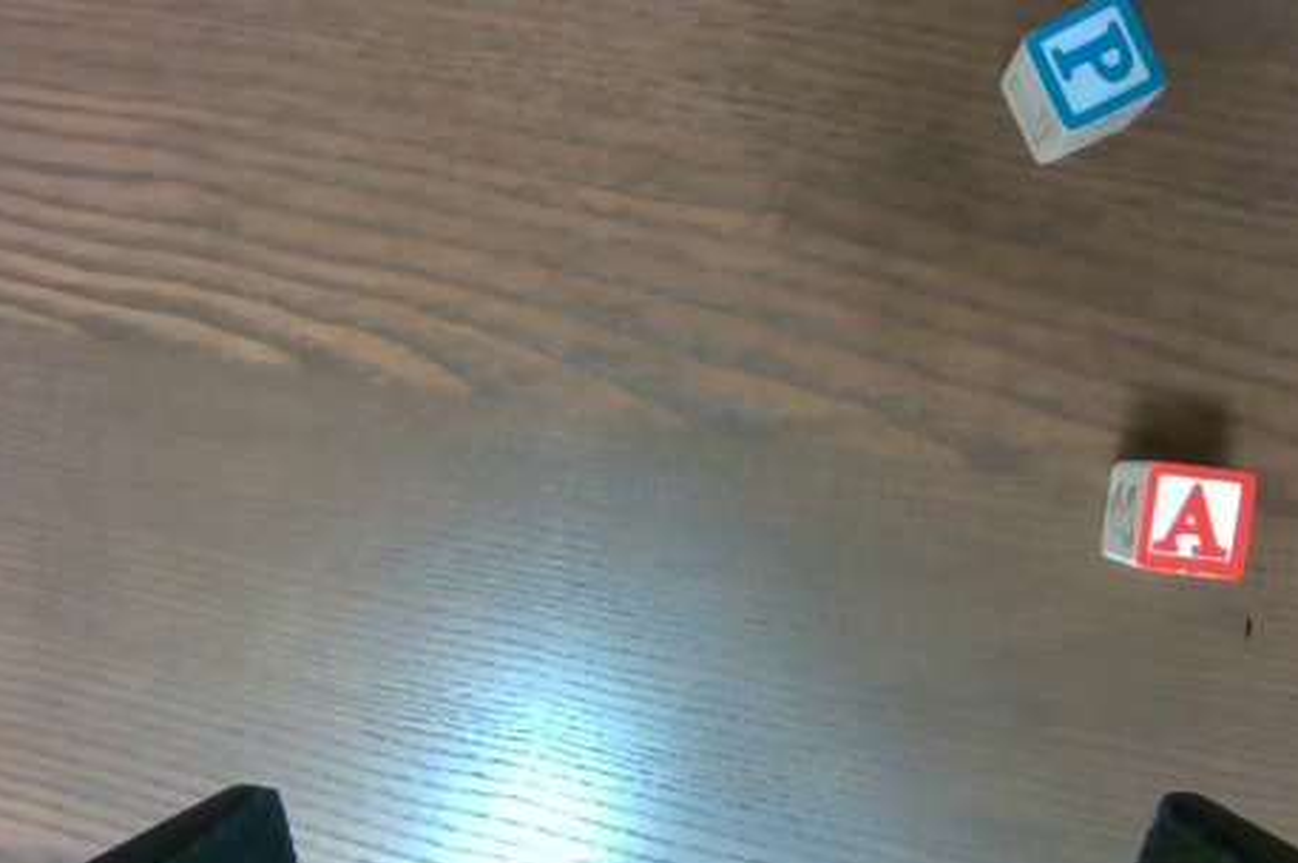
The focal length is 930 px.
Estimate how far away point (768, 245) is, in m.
0.289
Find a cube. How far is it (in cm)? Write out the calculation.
Position in the image: (1182, 506)
Opposite edges: (1172, 570), (1185, 466)
Span in the image = √((1185 - 1172)² + (570 - 466)²) = 105 px
True span ≈ 2.9 cm
Distance = focal length · true span / span in the image = 930 · 2.9 / 105 = 25.7 cm
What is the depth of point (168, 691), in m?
0.318
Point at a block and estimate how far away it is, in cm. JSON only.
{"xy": [1086, 75], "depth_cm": 24.8}
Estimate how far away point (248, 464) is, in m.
0.310
